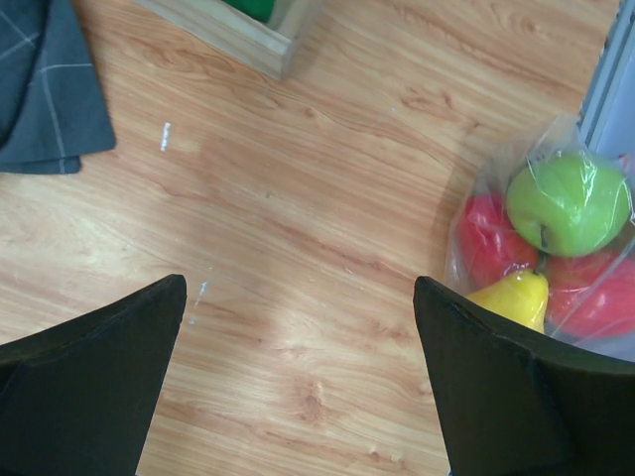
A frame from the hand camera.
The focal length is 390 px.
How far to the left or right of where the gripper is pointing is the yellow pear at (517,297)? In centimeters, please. 16.4 centimeters to the right
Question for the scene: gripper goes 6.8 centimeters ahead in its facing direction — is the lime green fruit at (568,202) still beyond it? Yes
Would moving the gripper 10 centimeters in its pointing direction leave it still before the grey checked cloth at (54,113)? Yes
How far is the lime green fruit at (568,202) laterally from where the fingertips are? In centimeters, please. 17.7 centimeters to the right
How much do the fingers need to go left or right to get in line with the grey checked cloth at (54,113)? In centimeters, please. 21.3 centimeters to the left
